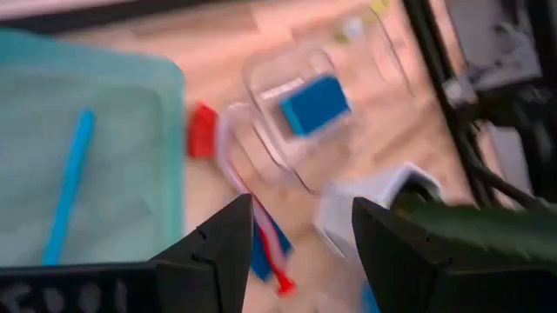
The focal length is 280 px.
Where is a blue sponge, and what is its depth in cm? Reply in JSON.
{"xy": [314, 103], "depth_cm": 47.1}
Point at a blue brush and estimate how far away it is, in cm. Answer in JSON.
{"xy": [67, 188], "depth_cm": 28.2}
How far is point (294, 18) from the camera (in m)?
0.509
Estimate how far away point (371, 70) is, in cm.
60.7
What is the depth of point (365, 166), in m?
0.550
